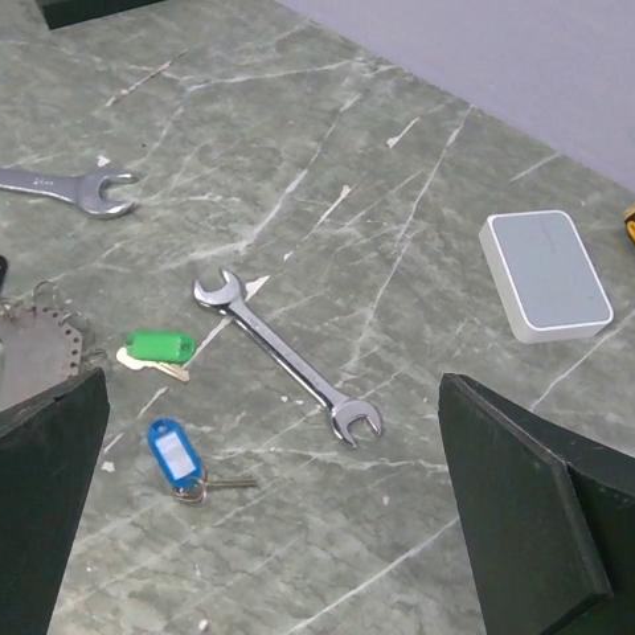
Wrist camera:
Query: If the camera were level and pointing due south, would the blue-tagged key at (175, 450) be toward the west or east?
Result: east
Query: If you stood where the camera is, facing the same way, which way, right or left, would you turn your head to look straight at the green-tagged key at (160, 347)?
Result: left
